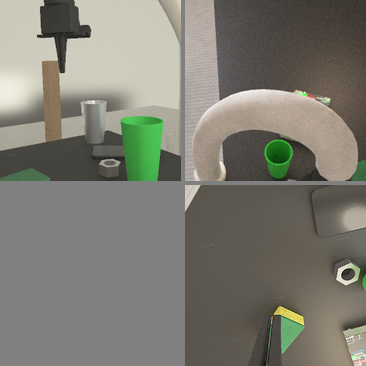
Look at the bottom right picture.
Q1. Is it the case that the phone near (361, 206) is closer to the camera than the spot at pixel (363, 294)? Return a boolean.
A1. true

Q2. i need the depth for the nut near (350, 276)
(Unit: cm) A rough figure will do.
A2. Somewhere near 30 centimetres.

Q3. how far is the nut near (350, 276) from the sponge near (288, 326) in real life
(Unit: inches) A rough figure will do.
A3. roughly 6 inches

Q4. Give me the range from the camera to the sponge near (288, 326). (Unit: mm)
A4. It's roughly 331 millimetres from the lens.

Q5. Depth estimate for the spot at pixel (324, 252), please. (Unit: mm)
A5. Roughly 290 millimetres from the viewpoint.

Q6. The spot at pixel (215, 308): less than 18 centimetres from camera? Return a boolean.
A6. false

